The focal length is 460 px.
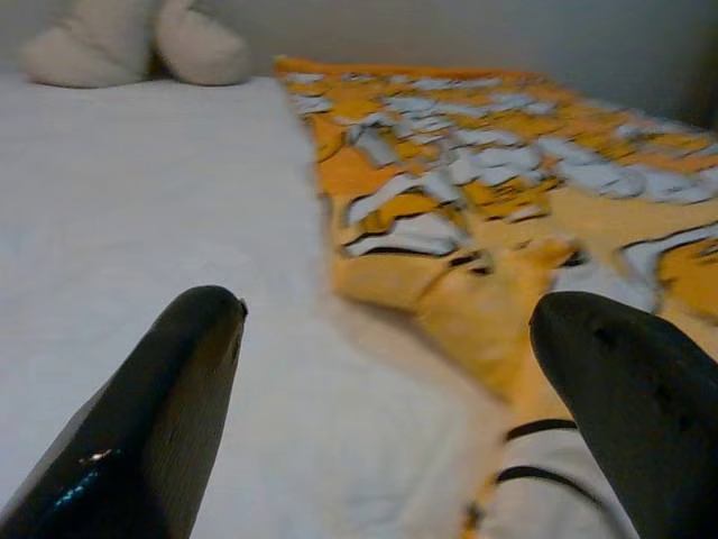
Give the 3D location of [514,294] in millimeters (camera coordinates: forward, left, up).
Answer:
(313, -111, -20)

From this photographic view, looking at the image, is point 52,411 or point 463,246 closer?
point 52,411

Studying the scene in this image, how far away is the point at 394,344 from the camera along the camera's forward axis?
1.057 ft

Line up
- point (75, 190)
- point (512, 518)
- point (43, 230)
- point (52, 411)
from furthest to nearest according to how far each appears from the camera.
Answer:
1. point (75, 190)
2. point (43, 230)
3. point (52, 411)
4. point (512, 518)

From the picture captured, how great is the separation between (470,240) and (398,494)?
24.5 cm

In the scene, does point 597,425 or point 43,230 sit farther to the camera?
point 43,230

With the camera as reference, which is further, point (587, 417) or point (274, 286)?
point (274, 286)

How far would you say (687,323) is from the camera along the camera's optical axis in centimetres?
32.8

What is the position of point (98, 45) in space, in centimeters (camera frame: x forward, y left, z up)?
(95.2, 54.4, 46.8)

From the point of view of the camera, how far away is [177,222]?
0.471 meters

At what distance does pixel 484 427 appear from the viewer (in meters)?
0.261

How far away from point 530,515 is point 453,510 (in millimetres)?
37

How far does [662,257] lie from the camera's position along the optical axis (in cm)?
44.4

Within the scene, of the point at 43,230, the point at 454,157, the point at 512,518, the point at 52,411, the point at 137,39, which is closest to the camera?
the point at 512,518

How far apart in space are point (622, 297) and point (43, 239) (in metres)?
0.508

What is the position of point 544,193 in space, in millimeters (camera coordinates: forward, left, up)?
(570, -240, 92)

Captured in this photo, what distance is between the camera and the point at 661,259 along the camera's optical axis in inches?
17.31

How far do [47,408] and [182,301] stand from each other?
244mm

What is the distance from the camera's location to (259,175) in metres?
0.590

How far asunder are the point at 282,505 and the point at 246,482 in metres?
0.023

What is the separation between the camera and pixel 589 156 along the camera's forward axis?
72.1 cm

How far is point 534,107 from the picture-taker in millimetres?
1008

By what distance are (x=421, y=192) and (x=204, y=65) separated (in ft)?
2.476
